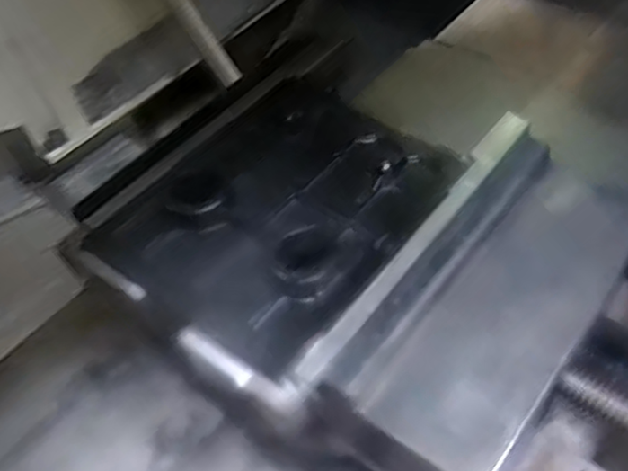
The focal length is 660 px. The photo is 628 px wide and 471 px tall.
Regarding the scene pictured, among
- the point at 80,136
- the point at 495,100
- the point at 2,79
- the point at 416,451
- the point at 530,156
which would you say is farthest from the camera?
the point at 80,136

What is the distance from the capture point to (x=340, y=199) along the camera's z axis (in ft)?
1.82

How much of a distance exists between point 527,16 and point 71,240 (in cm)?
113.7

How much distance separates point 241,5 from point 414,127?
878mm

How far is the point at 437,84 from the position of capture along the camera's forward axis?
1095 mm

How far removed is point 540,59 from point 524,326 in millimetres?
1105

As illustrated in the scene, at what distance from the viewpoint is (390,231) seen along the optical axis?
52.9cm

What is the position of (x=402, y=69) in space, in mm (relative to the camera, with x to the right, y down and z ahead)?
(150, -279, 1107)

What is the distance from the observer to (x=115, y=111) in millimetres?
1580

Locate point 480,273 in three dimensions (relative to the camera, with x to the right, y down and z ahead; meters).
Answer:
(0.132, 0.030, 0.512)

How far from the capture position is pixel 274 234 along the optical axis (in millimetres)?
531

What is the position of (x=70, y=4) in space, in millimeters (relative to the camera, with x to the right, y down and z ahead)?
(-468, -452, 1370)

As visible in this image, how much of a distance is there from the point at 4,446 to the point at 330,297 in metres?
0.38

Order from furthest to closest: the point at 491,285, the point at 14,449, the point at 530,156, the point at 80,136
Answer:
the point at 80,136
the point at 14,449
the point at 530,156
the point at 491,285

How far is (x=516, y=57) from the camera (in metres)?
1.48

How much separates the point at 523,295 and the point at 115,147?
4.404 feet

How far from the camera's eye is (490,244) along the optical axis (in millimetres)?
525

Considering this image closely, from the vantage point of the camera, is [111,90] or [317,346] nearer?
[317,346]

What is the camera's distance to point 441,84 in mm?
1092

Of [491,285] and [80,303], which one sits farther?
[80,303]

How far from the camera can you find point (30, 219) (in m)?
1.29

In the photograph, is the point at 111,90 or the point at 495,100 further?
the point at 111,90

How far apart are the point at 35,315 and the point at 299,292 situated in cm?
82.9
